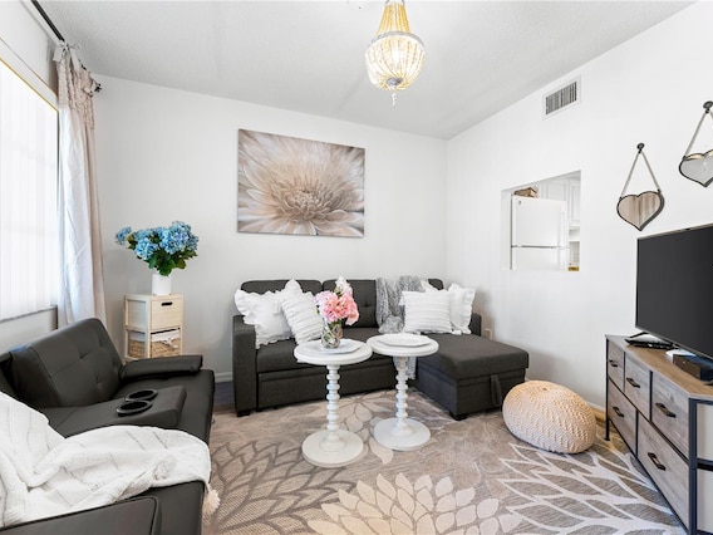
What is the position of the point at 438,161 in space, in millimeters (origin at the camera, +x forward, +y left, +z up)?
(4312, -1044, 1350)

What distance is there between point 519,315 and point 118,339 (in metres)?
3.72

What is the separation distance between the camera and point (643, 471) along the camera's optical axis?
6.18 ft

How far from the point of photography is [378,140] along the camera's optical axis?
3966 mm

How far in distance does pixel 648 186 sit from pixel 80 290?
3957 mm

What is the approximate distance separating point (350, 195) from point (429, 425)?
2447mm

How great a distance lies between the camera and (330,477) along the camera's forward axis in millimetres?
1865

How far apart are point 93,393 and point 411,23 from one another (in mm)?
2835

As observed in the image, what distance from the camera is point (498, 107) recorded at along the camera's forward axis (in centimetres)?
343

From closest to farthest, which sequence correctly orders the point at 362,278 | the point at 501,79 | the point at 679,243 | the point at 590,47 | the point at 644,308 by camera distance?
the point at 679,243 < the point at 644,308 < the point at 590,47 < the point at 501,79 < the point at 362,278

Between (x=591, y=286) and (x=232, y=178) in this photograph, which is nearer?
(x=591, y=286)

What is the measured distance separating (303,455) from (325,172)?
106 inches

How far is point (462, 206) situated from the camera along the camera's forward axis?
13.4 ft

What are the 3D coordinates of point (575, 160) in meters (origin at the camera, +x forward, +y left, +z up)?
(2.79, -1.80, 0.88)

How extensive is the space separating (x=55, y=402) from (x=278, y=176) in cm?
256

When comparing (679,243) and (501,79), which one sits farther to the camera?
(501,79)

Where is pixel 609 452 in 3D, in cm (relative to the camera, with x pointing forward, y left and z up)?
(210, -157, -115)

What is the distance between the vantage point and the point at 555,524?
60.4 inches

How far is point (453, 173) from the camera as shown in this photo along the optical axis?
4.24 m

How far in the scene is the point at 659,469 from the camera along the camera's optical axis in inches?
62.1

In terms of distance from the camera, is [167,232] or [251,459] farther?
[167,232]

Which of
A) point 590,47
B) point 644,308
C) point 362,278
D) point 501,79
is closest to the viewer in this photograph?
point 644,308

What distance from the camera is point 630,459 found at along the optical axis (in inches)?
79.5
